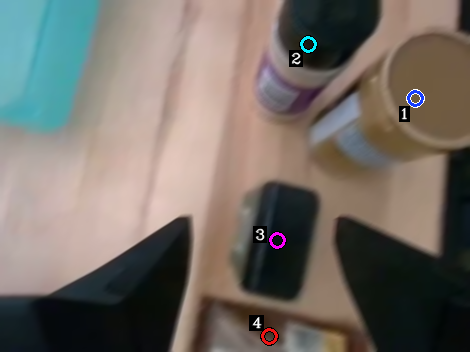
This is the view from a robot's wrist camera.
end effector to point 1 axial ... 4.9 cm.
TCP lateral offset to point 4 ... Right by 1.6 cm.
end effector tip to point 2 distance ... 9.0 cm.
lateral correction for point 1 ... Right.
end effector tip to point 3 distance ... 4.8 cm.
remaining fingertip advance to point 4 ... 7.4 cm.
